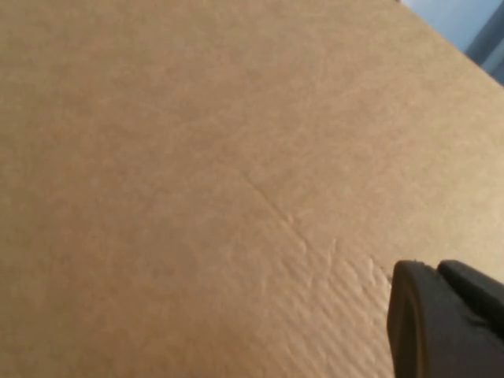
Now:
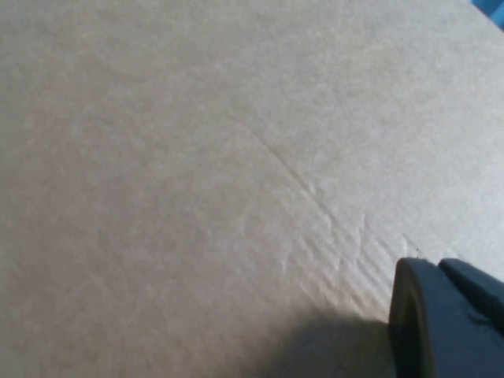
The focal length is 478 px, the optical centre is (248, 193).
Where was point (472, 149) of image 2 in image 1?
[439, 177]
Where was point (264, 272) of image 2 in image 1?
[247, 291]
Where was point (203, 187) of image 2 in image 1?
[197, 222]
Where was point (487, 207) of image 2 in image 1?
[449, 229]
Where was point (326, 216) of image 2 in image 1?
[302, 242]
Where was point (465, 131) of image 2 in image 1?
[433, 162]
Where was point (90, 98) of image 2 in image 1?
[107, 153]
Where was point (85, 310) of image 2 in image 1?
[102, 324]
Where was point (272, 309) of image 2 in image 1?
[252, 321]
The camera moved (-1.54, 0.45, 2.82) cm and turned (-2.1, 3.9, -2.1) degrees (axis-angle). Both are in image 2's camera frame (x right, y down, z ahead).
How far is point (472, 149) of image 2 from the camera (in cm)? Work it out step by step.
Match in image 1: (439, 177)
Lens distortion: small
Without the rotation = (439, 177) rotated by (2.1, -3.9, 2.1) degrees = (403, 166)
Parallax in x = 403 - 472 = -69 px
Pixels from centre = 403 - 248 = 155 px
Depth = (focal length * move right - pixels from centre * move ahead) / parallax = (478 * (-1.54) - 155 * 2.82) / (-69) = (-736.12 - 437.1) / (-69) = -1173.22 / (-69) = 17.0 cm
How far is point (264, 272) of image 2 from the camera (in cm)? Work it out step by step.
Match in image 1: (247, 291)
Lens distortion: small
Without the rotation = (247, 291) rotated by (2.1, -3.9, 2.1) degrees = (211, 272)
Parallax in x = 211 - 264 = -53 px
Pixels from centre = 211 - 248 = -37 px
Depth = (focal length * move right - pixels from centre * move ahead) / parallax = (478 * (-1.54) - (-37) * 2.82) / (-53) = (-736.12 - (-104.34)) / (-53) = -631.78 / (-53) = 11.9 cm
